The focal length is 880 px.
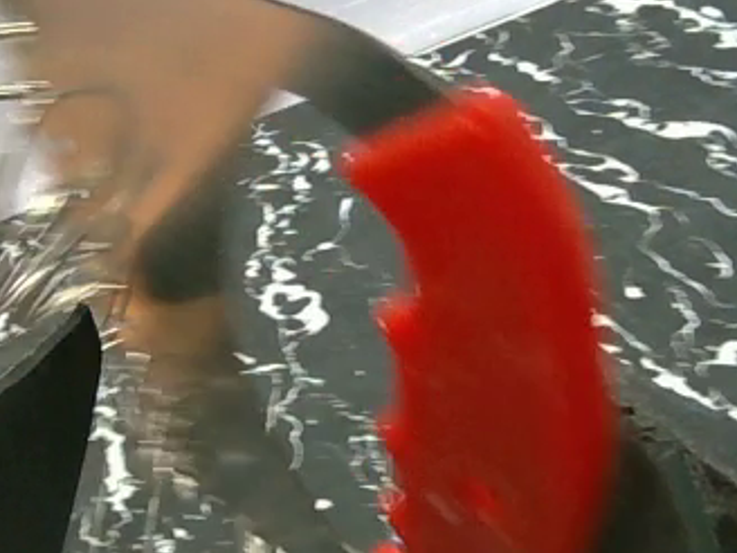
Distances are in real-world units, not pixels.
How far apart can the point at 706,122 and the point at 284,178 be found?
0.729ft

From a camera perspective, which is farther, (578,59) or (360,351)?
(578,59)

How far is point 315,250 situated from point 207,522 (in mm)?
154

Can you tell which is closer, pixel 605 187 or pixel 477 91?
pixel 605 187

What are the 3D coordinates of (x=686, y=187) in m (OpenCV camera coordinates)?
(0.147, -0.042, 0.416)

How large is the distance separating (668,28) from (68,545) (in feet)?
1.414

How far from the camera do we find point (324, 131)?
52.1cm

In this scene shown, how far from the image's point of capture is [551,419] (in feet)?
0.355

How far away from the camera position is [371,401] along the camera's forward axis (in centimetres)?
35.7

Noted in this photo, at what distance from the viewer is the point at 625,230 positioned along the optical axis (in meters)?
0.402

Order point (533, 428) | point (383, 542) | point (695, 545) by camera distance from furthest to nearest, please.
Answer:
point (383, 542)
point (533, 428)
point (695, 545)

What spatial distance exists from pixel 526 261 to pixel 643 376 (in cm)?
25.3

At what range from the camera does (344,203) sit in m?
0.462

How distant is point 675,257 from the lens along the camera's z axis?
1.258ft

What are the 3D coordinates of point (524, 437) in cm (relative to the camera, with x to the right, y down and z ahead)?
(1.9, 1.9, 11.0)

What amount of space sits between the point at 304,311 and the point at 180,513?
110mm

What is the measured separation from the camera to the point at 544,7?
22.78 inches

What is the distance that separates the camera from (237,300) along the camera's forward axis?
0.420 metres

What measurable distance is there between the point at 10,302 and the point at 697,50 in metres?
0.404

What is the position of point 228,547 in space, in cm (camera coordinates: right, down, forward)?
(-5.0, 9.7, 31.8)

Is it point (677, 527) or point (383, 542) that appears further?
point (383, 542)

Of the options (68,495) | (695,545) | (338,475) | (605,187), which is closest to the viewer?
(695,545)

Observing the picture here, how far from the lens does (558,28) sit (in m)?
0.556
